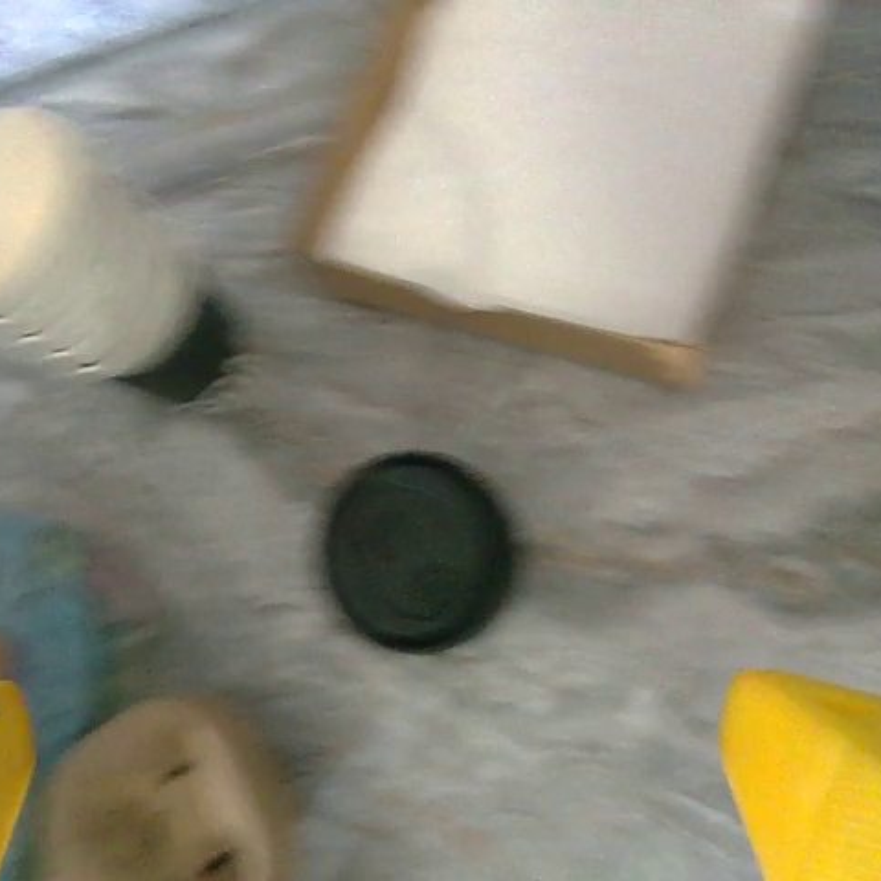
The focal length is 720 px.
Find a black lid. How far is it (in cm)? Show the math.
Pixel: (417, 551)
Endpoints: (419, 452), (419, 652)
Apparent span = 652 - 452 = 200 px
Real span ≈ 8.4 cm
Distance = focal length × real span / apparent span = 720 × 8.4 / 200 = 30.2 cm
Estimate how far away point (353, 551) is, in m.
0.31
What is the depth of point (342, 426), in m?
0.40
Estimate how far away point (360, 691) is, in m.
0.36
